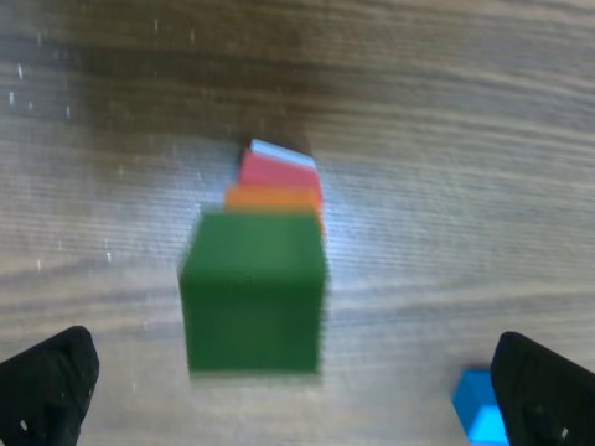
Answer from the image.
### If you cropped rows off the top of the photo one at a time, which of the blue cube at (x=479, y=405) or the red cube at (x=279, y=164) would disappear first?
The red cube

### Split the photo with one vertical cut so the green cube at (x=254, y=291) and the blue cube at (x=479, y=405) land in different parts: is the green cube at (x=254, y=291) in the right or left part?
Left

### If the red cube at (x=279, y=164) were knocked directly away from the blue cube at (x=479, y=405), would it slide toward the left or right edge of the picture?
Left

